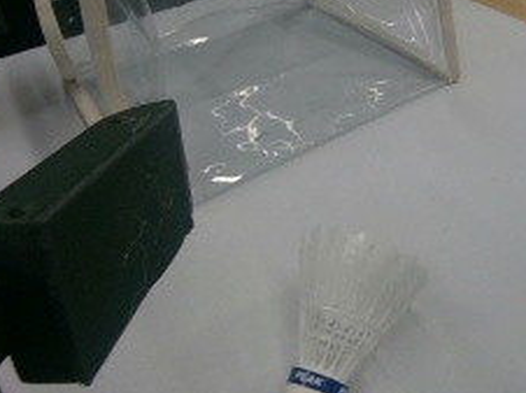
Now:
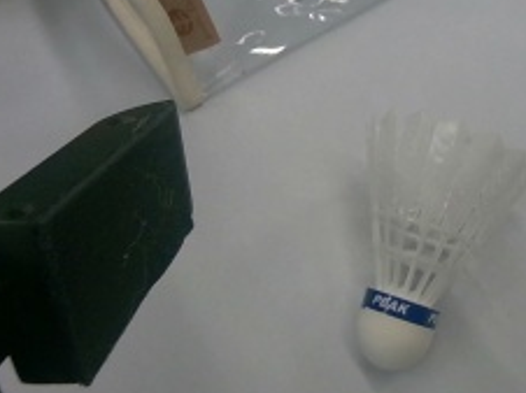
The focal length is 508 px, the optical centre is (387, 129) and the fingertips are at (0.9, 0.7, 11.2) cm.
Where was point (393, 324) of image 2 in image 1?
out of view
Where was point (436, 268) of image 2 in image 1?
[346, 349]
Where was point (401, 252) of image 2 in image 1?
[319, 336]
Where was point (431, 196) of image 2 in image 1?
[344, 290]
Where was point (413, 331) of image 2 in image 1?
out of view
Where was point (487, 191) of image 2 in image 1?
[387, 287]
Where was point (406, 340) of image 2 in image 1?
out of view
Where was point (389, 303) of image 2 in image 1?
[307, 377]
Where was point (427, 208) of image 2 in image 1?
[340, 300]
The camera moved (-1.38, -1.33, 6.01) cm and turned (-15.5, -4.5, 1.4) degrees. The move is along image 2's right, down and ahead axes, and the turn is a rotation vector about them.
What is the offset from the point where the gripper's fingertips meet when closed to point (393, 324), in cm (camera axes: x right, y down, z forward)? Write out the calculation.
Same point in image 1: out of view, so can't triangulate
Depth ≈ 15.7 cm
Right of the camera = (x - centre x) · depth / focal length = (393 - 387) · 15.7 / 508 = 0.2 cm
Down from the camera = (y - centre y) · depth / focal length = (324 - 129) · 15.7 / 508 = 6.0 cm
From the fingertips = (right, down, depth) - fingertips = (0.2, 6.0, 15.7) - (0.9, 0.7, 11.2) = (-0.7, 5.3, 4.5) cm
Between the fingers? no
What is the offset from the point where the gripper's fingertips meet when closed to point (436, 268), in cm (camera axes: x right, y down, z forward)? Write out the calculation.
Same point in image 1: (346, 349)
Lens distortion: small
Corrected for the turn = (346, 349) rotated by (15.5, 4.5, -1.4) degrees = (391, 200)
Shift in y = 200 - 268 = -68 px
Pixels from centre = 200 - 129 = 71 px
Depth = (focal length · move down - pixels from centre · move ahead) / shift = (508 · (-1.33) - 71 · 6.01) / (-68) = (-675.64 - 426.71) / (-68) = -1102.35 / (-68) = 16.2 cm
Right of the camera = (x - centre x) · depth / focal length = (436 - 387) · 16.2 / 508 = 1.6 cm
Down from the camera = (y - centre y) · depth / focal length = (268 - 129) · 16.2 / 508 = 4.4 cm
From the fingertips = (right, down, depth) - fingertips = (1.6, 4.4, 16.2) - (0.9, 0.7, 11.2) = (0.7, 3.7, 5.0) cm
Between the fingers? no
